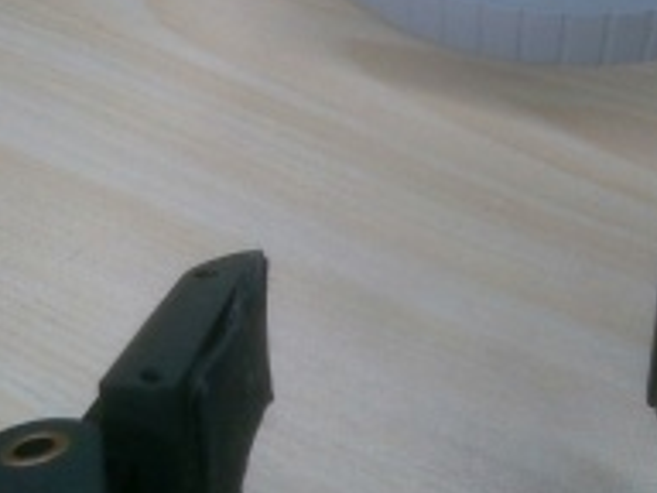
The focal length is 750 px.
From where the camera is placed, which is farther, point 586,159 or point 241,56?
point 241,56

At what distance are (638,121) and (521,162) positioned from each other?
1.17 inches

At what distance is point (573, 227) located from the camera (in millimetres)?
153

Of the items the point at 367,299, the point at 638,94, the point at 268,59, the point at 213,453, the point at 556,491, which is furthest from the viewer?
the point at 268,59

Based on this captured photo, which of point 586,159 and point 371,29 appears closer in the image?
point 586,159

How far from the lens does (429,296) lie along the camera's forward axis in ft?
0.49

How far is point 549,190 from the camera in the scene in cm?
15.9

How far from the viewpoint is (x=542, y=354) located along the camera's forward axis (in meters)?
0.14

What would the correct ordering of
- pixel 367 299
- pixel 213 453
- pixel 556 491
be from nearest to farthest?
1. pixel 213 453
2. pixel 556 491
3. pixel 367 299

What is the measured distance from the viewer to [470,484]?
12.7cm

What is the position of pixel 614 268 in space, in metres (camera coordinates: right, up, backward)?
(0.058, -0.005, -0.146)

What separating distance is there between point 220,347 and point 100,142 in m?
0.12

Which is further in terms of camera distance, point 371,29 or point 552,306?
point 371,29

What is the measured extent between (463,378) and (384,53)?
0.304 feet

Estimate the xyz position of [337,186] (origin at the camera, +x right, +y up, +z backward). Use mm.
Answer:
(2, 13, -169)

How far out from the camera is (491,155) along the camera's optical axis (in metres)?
0.17

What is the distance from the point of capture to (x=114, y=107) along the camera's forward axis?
19.5 centimetres

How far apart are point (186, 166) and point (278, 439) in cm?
7.3

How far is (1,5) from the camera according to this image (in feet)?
0.75

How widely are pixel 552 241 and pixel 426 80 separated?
0.06m

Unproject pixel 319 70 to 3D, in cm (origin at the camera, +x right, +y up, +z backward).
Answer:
(-0.2, 4.5, -19.2)

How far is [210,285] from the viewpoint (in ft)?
0.29
